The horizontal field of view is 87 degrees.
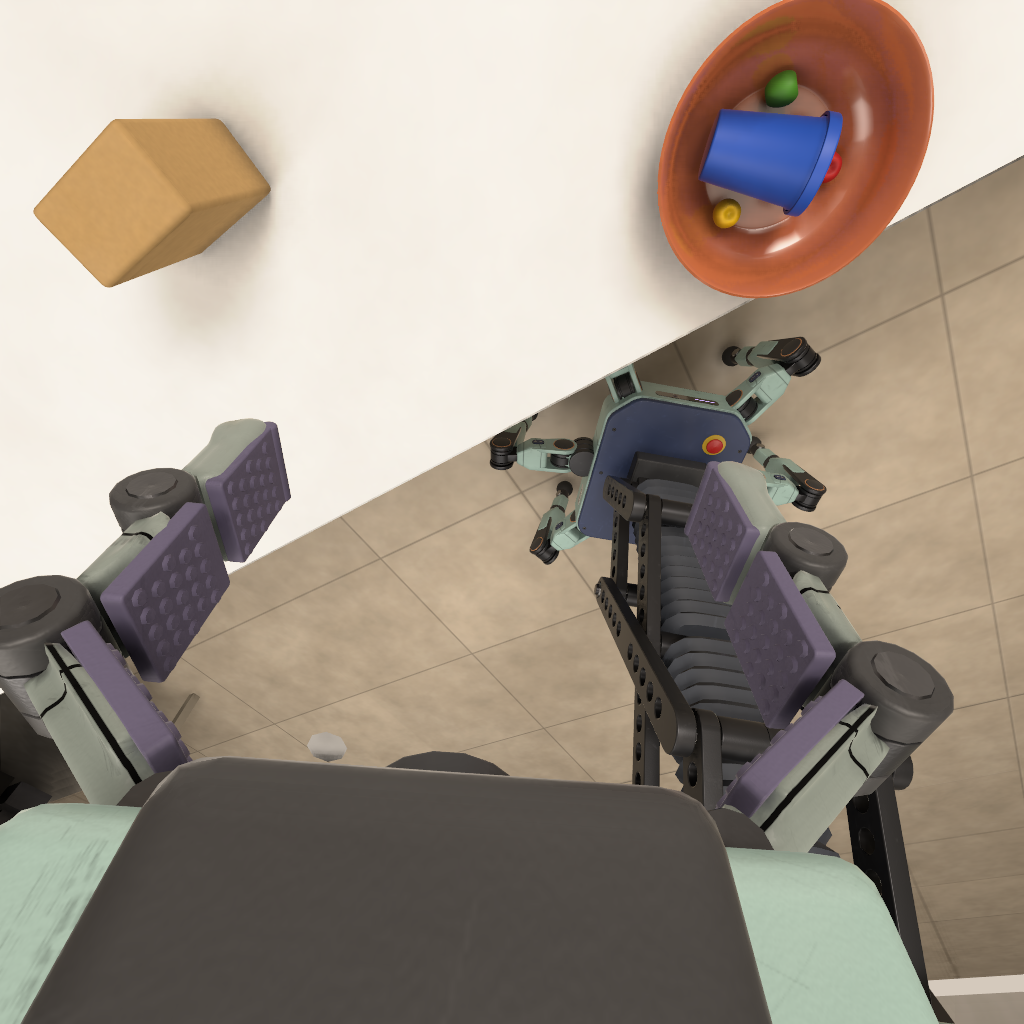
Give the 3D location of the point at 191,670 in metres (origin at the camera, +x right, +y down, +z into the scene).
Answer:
(-1.343, 0.664, 2.251)

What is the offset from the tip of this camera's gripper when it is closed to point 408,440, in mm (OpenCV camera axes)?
(-110, -70, 457)

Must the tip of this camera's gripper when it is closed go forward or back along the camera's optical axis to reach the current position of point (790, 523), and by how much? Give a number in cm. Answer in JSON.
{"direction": "back", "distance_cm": 2.6}

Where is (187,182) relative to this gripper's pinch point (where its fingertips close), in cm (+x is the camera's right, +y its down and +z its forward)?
(-21.5, -21.4, 22.4)

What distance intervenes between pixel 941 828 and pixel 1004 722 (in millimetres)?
879

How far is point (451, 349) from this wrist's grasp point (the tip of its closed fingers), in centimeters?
42.4

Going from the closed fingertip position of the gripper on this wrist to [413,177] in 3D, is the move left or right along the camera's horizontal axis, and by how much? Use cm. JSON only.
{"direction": "left", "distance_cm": 7.7}

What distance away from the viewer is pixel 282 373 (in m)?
0.560

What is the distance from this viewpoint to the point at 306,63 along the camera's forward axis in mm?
408

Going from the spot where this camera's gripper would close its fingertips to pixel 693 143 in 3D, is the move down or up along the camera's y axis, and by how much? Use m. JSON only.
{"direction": "up", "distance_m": 0.271}

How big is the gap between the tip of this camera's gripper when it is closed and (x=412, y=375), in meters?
0.442

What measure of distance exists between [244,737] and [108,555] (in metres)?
2.923

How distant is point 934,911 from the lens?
10.264 feet

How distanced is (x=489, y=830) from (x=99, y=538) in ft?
2.910

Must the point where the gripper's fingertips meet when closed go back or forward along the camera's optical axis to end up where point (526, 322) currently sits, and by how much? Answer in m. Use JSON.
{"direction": "forward", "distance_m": 0.371}

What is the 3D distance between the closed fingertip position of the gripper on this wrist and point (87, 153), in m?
0.397

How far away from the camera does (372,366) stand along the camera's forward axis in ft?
1.799

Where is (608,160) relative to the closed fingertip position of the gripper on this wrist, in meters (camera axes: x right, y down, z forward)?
(0.082, -0.272, 0.291)

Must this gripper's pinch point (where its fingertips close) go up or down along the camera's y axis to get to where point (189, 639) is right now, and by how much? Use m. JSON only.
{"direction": "down", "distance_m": 0.033}

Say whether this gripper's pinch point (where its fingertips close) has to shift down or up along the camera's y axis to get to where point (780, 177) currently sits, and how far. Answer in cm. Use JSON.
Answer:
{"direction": "up", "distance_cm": 22.6}
